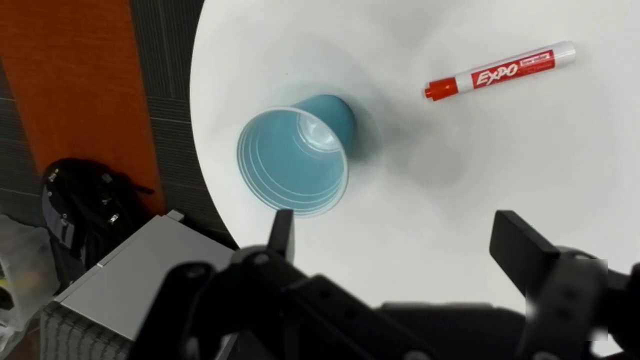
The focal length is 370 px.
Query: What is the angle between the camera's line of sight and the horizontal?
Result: approx. 60°
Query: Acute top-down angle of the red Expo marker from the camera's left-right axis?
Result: approx. 20°
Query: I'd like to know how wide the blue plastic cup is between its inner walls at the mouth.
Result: approx. 8.5 cm
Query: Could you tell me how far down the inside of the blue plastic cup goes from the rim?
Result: approx. 11.5 cm
